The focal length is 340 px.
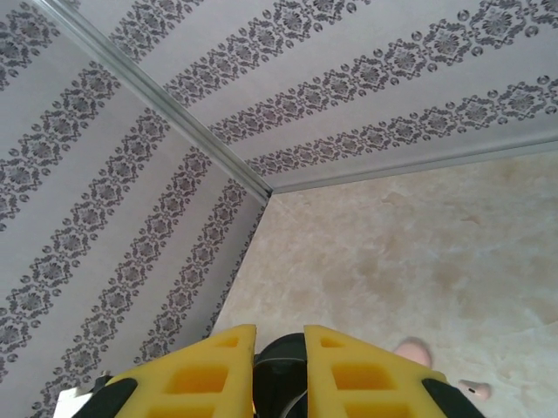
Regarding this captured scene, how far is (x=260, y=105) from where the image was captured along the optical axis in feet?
2.326

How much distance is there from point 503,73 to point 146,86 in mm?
677

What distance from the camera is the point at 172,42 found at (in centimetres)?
64.7

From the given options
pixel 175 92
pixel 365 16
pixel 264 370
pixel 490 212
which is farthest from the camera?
pixel 175 92

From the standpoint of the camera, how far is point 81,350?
0.652 metres

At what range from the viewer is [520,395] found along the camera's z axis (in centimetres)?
37.0

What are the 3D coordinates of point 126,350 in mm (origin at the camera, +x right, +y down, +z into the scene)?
(-318, 288, 710)

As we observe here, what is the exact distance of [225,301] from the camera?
804 millimetres

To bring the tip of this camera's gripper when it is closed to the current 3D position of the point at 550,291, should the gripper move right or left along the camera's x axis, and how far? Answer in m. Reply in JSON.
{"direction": "right", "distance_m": 0.323}

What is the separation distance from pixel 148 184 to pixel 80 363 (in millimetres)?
383

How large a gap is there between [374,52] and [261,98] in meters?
0.250

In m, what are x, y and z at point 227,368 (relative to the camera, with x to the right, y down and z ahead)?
(-0.010, 0.031, 0.069)

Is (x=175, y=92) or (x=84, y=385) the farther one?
(x=175, y=92)

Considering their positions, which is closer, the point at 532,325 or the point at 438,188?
the point at 532,325

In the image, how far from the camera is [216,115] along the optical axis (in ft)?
2.599

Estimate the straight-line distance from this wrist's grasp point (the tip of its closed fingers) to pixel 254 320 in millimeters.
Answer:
643

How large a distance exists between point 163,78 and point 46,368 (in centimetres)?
61.4

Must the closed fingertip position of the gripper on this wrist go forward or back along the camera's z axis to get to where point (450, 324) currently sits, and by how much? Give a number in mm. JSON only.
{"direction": "forward", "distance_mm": 363}

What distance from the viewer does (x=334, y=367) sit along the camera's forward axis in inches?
2.72

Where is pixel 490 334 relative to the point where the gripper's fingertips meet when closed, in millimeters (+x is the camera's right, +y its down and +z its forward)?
(261, 116, 326)

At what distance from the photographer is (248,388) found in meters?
0.068

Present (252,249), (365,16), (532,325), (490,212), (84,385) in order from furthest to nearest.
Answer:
(252,249), (84,385), (490,212), (365,16), (532,325)

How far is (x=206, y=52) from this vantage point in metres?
0.637

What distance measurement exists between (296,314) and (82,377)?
427mm

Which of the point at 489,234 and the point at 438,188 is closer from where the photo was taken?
the point at 489,234

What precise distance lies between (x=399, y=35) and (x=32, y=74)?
642 mm

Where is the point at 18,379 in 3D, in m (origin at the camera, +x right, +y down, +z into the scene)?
(-0.447, 0.286, 0.583)
